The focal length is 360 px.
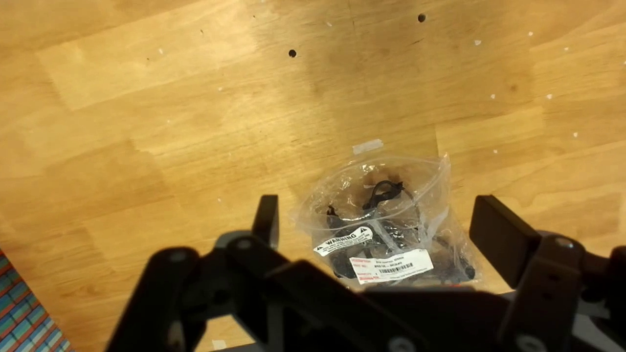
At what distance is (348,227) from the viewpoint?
1.417 ft

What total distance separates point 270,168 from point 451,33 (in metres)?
0.289

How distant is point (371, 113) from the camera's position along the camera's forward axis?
47.6 cm

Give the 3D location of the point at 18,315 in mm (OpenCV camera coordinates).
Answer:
(-490, 227, 595)

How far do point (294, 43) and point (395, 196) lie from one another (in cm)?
23.7

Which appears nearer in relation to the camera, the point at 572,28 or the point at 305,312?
the point at 305,312

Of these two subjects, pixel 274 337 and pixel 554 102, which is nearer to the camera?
pixel 274 337

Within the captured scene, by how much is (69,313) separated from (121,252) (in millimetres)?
173

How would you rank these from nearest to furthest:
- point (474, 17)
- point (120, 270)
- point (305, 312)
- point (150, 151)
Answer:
point (305, 312)
point (474, 17)
point (150, 151)
point (120, 270)

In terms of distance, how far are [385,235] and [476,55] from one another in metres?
0.251

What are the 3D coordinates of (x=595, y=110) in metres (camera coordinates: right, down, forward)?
(0.365, -0.088, 0.467)

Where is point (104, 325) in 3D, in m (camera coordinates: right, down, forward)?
(-0.364, 0.257, 0.625)

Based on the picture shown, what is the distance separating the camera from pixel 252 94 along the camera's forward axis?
471 millimetres

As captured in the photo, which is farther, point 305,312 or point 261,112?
point 261,112

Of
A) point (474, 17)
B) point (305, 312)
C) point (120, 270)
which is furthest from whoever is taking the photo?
point (120, 270)

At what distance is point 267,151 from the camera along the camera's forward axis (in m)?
0.499

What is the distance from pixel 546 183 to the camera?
506 mm

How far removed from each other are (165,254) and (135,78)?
43.4cm

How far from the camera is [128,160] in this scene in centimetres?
50.8

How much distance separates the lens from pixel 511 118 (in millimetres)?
474

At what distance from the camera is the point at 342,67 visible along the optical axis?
456 millimetres

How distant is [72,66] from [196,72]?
0.159 meters

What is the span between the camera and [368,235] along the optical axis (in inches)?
17.33
